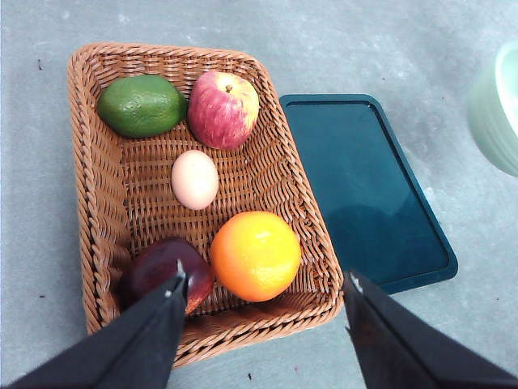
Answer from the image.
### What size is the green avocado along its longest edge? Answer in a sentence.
It measures roughly 8.2cm.

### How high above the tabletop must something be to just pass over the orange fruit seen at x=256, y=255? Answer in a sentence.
It reaches 7.5cm.

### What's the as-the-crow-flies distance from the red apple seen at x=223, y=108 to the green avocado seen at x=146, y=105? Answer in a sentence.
That's roughly 7.1cm.

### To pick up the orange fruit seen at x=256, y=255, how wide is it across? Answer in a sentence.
I'd say 7.2cm.

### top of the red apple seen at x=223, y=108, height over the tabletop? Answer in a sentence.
It reaches 8.3cm.

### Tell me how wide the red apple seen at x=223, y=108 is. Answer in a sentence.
I'd say 6.8cm.

